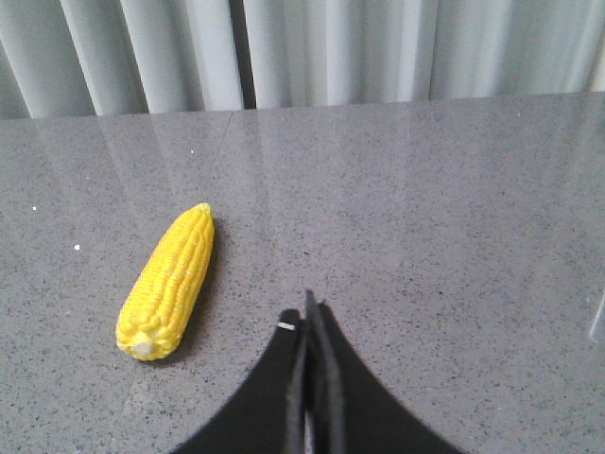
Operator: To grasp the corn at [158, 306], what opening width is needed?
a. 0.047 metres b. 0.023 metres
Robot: a
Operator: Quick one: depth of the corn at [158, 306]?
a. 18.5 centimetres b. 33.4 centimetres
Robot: b
